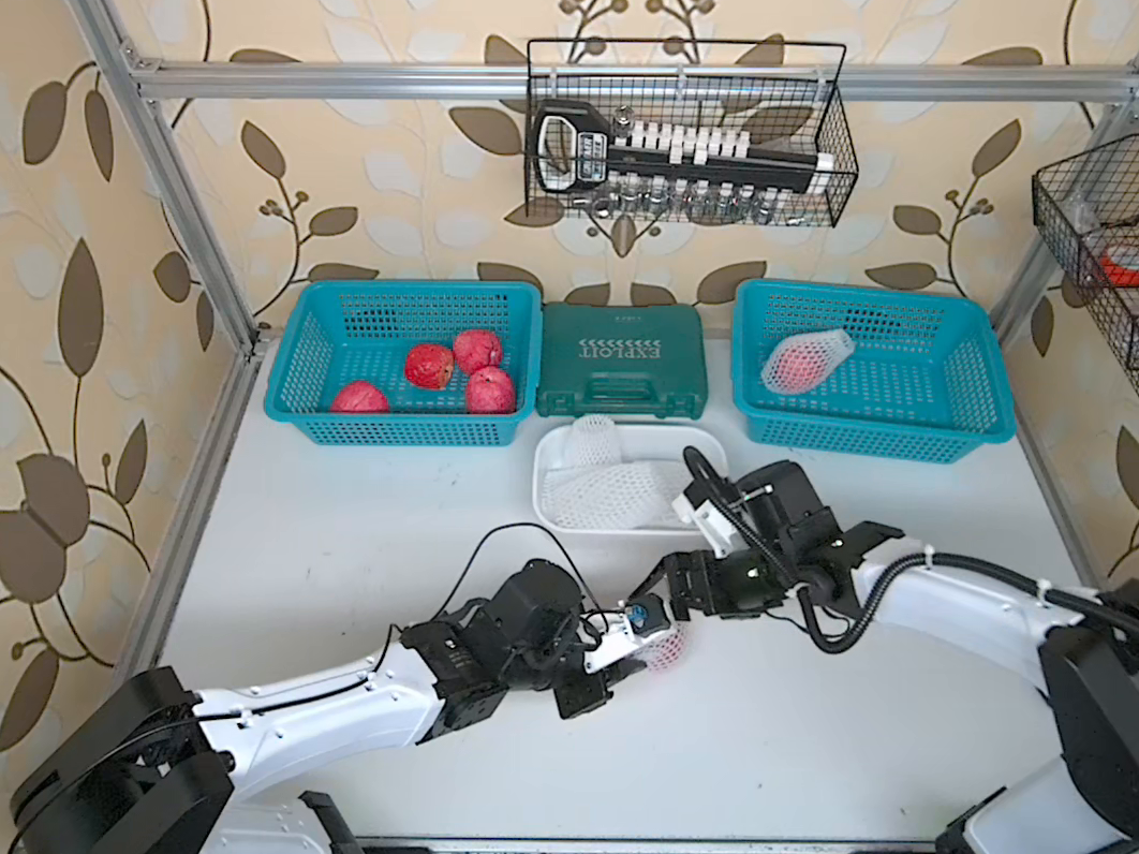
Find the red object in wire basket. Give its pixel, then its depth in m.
(1126, 266), 0.823 m
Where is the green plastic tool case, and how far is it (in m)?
(595, 359), 1.140 m
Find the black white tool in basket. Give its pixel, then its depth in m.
(638, 164), 0.859 m
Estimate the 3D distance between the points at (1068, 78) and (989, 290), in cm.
33.6
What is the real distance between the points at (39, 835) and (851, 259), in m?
1.110
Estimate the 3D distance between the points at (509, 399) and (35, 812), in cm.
71.8
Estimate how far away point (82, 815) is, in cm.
43.9
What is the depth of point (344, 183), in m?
1.064
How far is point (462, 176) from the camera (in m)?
1.046
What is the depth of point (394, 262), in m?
1.166
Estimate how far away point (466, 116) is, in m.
0.986
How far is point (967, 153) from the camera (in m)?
1.023
